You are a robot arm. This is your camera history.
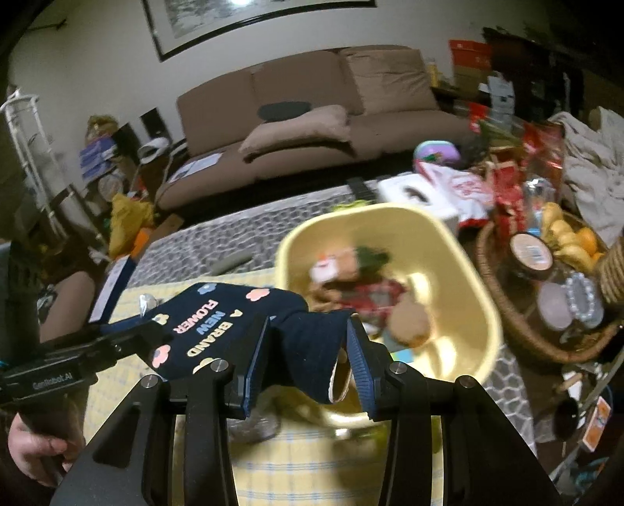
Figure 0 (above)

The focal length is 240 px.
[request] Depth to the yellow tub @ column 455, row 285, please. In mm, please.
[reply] 236 mm
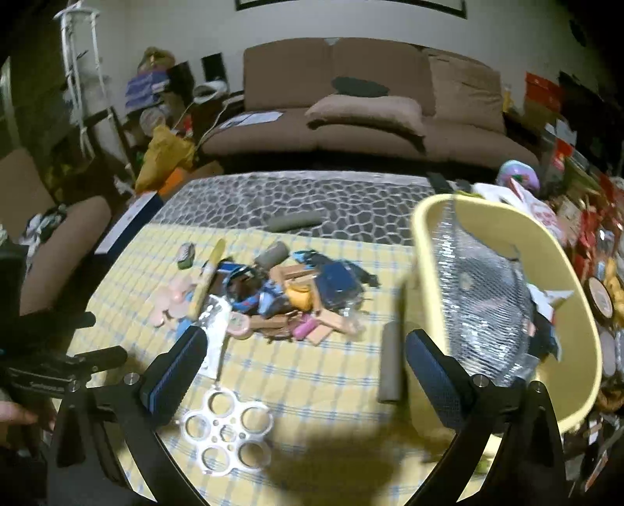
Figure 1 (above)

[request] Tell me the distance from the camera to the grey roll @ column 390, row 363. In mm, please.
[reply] 239 mm
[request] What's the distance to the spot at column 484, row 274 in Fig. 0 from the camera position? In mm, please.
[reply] 291 mm
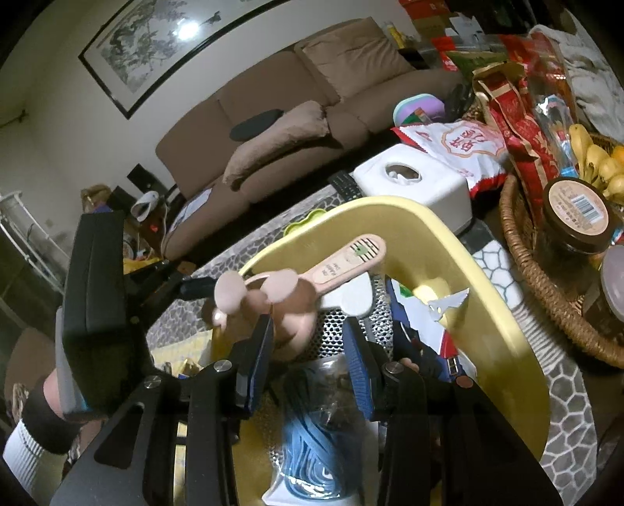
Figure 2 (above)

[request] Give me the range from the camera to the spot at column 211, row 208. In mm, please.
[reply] 1082 mm
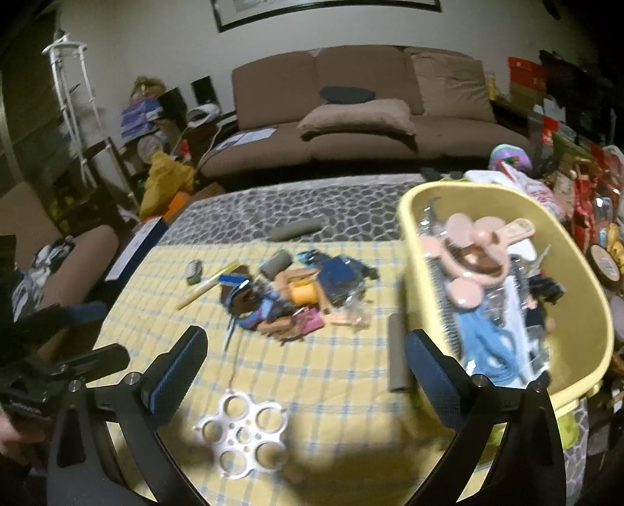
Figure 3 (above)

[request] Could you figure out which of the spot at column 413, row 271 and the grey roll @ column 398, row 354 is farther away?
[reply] the grey roll @ column 398, row 354
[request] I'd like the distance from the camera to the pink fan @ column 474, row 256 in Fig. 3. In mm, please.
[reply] 192 mm
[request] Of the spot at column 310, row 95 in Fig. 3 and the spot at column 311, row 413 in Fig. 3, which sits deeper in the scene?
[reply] the spot at column 310, row 95 in Fig. 3
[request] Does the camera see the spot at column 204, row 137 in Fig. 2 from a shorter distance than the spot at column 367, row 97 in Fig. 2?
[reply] no
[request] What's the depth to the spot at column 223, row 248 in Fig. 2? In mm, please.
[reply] 1205 mm
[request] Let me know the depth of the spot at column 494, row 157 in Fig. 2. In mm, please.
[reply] 260 mm
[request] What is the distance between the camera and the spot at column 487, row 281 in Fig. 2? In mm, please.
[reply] 103 mm
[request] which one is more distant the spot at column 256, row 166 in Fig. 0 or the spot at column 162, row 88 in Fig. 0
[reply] the spot at column 162, row 88 in Fig. 0
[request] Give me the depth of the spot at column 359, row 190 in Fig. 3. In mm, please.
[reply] 559 mm
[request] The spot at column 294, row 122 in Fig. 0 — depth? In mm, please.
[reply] 979 mm
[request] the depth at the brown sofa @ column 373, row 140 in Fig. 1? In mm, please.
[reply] 891 mm
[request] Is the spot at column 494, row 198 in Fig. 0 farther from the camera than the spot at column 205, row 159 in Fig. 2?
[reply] no
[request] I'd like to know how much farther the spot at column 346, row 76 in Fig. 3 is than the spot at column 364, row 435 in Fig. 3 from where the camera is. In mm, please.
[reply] 992 mm
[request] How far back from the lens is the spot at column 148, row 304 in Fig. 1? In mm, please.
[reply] 342 mm
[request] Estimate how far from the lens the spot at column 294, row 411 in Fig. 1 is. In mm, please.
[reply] 227 mm
